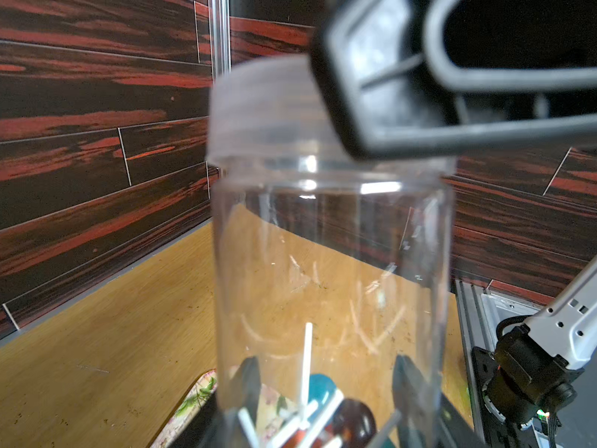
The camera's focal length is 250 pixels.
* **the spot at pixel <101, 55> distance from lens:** 18.0 inches
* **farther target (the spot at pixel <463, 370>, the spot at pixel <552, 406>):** the spot at pixel <463, 370>
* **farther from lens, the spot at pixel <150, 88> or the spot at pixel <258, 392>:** the spot at pixel <150, 88>
